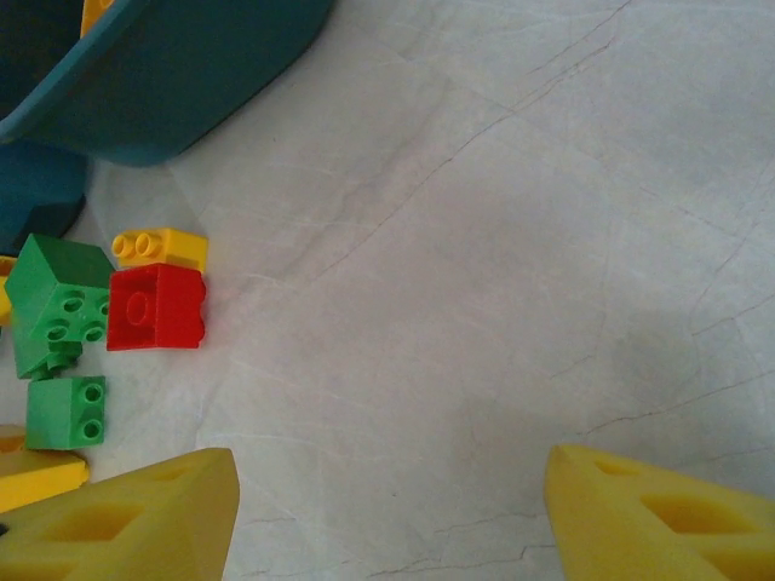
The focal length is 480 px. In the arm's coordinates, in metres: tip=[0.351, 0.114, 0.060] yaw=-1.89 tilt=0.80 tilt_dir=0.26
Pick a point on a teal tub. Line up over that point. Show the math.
Teal tub: at (183, 73)
Spot straight below the gripper: (471, 443)
Error right in the picture ≈ -0.083 m
Error up in the picture ≈ 0.122 m
Picture right, in the arm's axes = (cos(yaw), sin(yaw)) = (cos(-1.89), sin(-1.89)) = (-0.314, -0.949)
Picture up, in the arm's axes = (-sin(yaw), cos(yaw)) = (0.949, -0.314)
Move = error right · picture right + error up · picture up = -0.083 · (-0.314, -0.949) + 0.122 · (0.949, -0.314) = (0.142, 0.040) m
Target = tip + move = (0.351, 0.114) + (0.142, 0.040) = (0.493, 0.154) m
Distance to move = √(0.142² + 0.040²) = 0.148 m
Lined up to begin with (within 0.02 m)? 0.148 ≥ 0.02, so no
